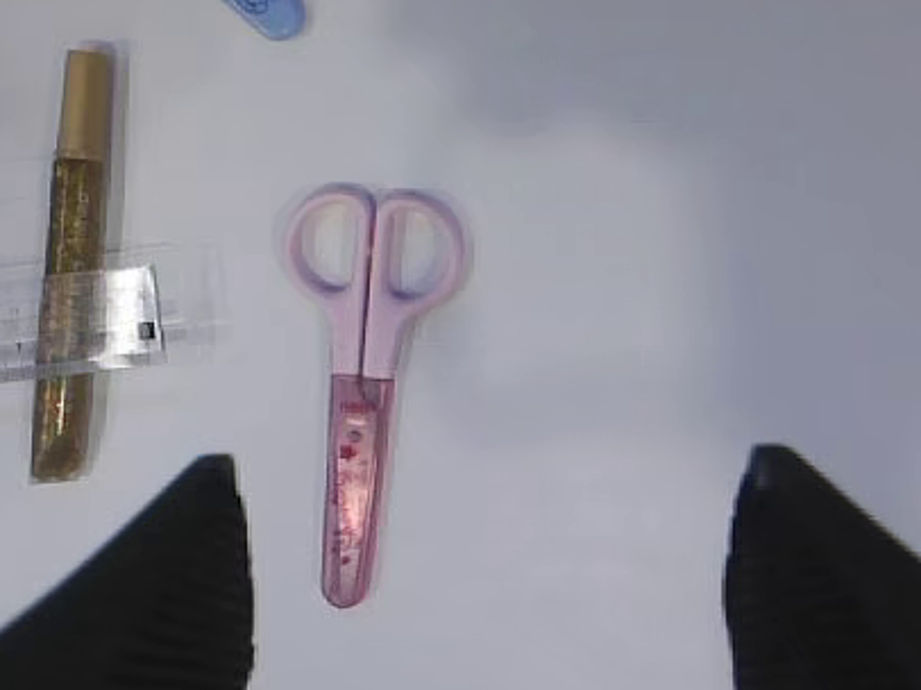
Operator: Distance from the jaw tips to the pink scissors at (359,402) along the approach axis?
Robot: 0.180 m
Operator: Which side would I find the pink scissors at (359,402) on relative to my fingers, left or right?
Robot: left
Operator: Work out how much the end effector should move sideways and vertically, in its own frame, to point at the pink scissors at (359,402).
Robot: 0.033 m left and 0.103 m down
